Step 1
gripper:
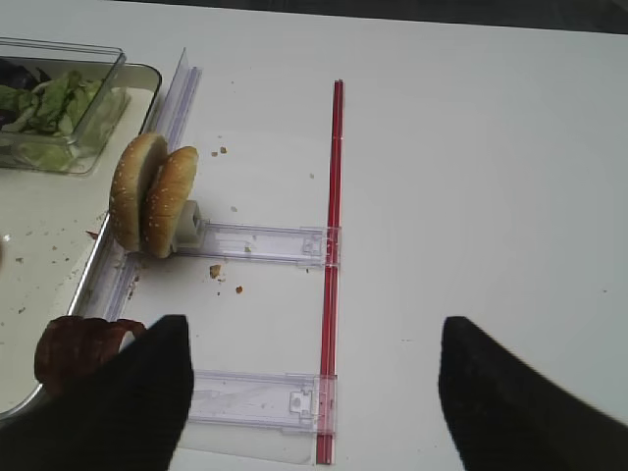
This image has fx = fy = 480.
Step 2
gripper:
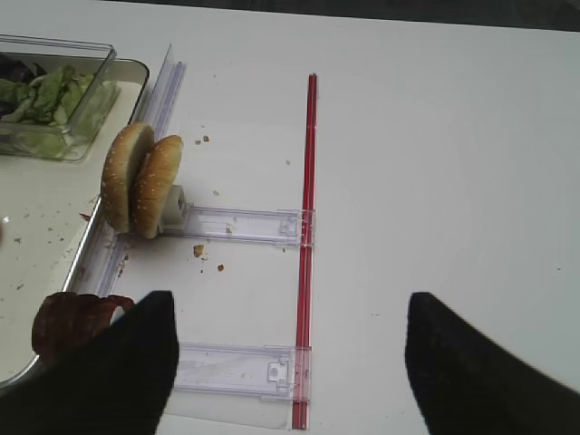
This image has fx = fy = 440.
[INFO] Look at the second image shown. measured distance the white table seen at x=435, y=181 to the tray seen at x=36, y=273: 377 mm
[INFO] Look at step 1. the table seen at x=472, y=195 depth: 455 mm
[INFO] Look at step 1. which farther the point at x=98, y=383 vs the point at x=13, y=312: The point at x=13, y=312
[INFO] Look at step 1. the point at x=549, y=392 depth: 83 mm
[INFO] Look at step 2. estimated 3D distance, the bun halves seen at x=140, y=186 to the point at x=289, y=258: 139 mm
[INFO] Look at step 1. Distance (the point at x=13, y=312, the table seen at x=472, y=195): 397 mm
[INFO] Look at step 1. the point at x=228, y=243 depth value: 410 mm
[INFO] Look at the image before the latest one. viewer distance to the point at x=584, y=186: 466 mm
